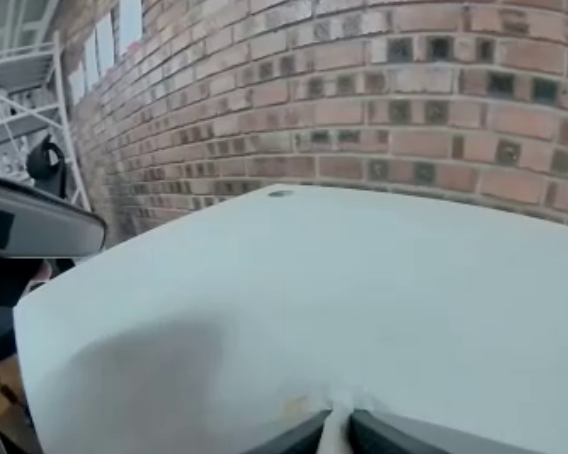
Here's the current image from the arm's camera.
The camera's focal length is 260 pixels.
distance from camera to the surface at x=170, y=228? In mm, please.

450 mm

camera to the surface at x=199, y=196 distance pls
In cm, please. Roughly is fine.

97 cm

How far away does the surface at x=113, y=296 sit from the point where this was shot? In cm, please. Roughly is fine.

26 cm

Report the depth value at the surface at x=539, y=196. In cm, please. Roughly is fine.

33 cm

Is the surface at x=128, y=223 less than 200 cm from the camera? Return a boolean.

True

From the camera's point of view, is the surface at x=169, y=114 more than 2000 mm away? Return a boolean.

False

